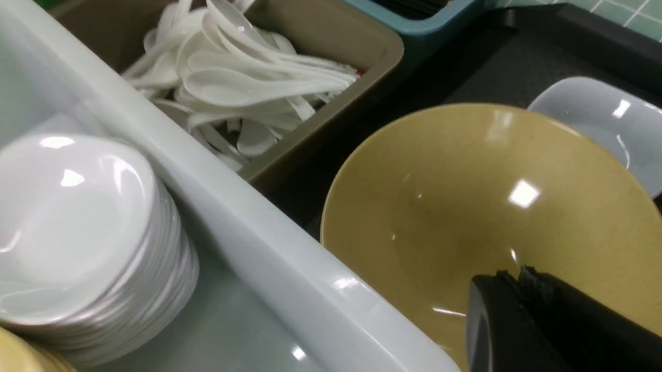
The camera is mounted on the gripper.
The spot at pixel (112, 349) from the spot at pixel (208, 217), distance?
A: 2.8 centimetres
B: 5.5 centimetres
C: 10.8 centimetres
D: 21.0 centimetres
C
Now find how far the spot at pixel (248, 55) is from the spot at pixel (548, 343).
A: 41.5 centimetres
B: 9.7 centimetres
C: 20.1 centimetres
A
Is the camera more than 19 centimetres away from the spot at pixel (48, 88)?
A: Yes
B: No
A
